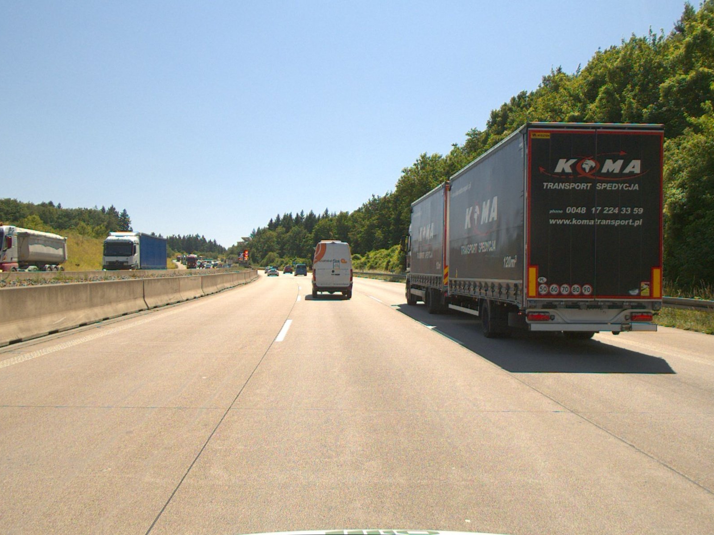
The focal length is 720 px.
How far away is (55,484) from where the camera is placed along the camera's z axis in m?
5.07

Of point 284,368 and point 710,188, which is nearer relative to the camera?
point 284,368

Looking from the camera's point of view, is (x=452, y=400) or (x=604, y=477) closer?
(x=604, y=477)

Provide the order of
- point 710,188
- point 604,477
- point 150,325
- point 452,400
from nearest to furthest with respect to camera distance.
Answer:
point 604,477, point 452,400, point 150,325, point 710,188

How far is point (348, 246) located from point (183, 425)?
2659cm

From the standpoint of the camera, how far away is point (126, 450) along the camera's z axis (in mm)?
6053

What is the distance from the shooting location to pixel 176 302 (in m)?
29.4

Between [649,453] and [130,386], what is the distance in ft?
20.4

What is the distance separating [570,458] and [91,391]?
5804 millimetres

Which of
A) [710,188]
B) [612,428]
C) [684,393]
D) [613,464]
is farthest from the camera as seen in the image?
[710,188]

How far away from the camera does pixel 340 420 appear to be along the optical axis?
290 inches

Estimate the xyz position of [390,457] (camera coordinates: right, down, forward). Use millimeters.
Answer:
(271, 1483, 5920)

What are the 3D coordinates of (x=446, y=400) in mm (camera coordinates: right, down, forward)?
(1059, 1499, 8563)

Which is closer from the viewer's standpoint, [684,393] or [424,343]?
[684,393]

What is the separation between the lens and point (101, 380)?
9.55 m

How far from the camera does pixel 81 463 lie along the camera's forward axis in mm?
5627

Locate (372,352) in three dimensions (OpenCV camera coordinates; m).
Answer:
(0.29, 1.51, 13.42)

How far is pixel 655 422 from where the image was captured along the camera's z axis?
751 centimetres

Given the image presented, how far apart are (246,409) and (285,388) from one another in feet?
5.10

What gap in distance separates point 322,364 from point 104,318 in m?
10.1

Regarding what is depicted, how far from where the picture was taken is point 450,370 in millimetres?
11084

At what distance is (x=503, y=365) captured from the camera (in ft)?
38.4

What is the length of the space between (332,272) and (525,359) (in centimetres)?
2105
